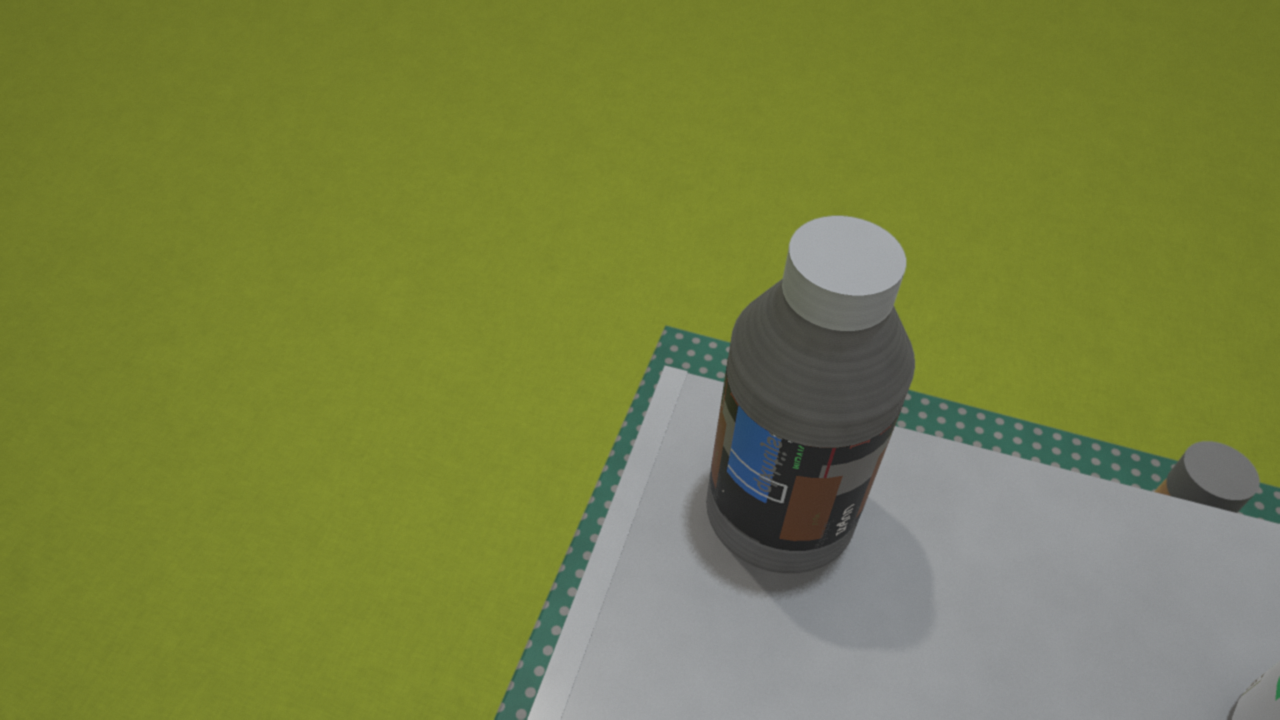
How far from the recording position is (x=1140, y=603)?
0.32 m

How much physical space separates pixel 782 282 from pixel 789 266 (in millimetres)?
10

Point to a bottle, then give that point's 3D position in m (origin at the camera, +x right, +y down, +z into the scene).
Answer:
(810, 398), at (0.045, 0.010, 0.259)

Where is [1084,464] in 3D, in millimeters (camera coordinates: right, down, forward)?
(318, 75, 695)

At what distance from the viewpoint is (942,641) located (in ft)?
1.01

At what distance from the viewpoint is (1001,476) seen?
352 mm

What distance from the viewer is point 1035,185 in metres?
1.99

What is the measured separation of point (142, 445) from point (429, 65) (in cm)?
110.7

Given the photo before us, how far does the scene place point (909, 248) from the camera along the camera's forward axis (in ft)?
6.07

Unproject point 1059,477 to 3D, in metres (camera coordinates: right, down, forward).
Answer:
(0.152, 0.043, 0.353)

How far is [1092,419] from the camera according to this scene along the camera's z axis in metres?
1.59

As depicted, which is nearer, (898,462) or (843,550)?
(843,550)

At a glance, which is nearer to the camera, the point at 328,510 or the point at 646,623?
the point at 646,623

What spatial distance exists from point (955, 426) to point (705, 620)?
1.494ft

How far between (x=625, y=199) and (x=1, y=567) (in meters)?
1.19

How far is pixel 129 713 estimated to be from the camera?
4.018 ft

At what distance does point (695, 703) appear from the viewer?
0.29m

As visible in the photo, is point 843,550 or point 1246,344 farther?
point 1246,344
